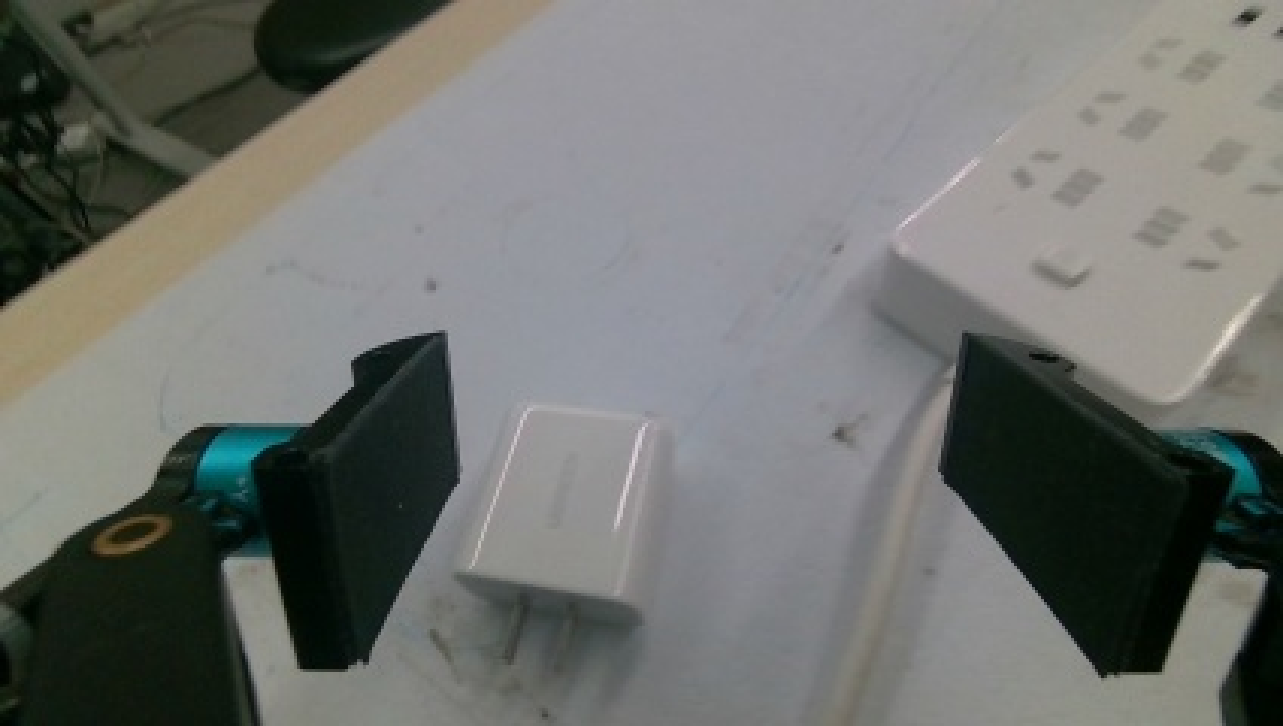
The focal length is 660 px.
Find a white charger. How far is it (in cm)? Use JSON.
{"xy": [558, 542], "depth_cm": 15.6}
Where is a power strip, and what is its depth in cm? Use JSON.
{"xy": [1093, 249], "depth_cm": 18.8}
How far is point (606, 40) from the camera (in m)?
0.334
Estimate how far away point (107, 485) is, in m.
0.206
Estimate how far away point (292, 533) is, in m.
0.069
